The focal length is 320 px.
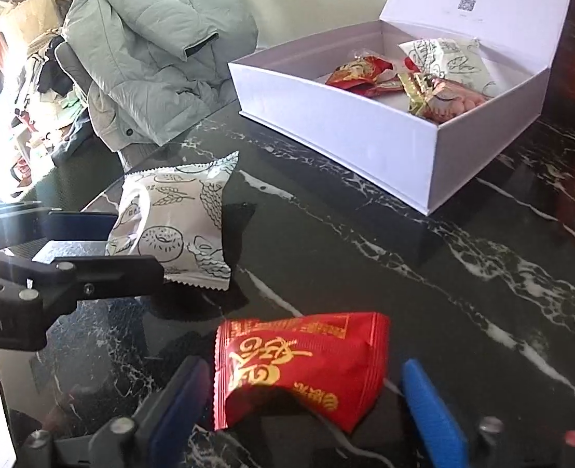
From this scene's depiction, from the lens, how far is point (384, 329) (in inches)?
4.82

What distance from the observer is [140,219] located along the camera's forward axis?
0.174 metres

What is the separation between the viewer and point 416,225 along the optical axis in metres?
0.175

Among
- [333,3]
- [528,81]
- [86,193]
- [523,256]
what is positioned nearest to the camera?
[523,256]

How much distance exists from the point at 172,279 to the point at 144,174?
3.12 inches

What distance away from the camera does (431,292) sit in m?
0.145

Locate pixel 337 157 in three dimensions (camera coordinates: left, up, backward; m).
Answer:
(-0.035, 0.056, -0.224)

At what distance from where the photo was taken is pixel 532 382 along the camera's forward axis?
10.1 centimetres

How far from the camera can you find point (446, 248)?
0.160m

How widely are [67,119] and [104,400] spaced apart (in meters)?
2.070

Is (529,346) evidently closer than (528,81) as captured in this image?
Yes

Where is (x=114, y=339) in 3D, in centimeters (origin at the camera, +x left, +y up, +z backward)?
(10.5, -6.0, -16.4)

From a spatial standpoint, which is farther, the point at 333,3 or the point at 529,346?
the point at 333,3

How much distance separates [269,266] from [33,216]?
0.496 feet

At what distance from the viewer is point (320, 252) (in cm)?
17.5

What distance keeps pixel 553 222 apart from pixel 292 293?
0.574 ft

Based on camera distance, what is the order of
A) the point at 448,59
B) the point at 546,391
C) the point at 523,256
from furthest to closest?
the point at 448,59 > the point at 523,256 > the point at 546,391

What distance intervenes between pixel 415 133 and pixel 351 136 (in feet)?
0.177

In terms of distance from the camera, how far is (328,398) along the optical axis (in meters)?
0.104

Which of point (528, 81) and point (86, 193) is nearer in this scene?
point (528, 81)

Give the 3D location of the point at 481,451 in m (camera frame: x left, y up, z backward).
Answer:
(-0.049, -0.053, -0.055)

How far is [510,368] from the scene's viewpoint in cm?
10.9

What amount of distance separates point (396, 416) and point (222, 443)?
7.6 cm
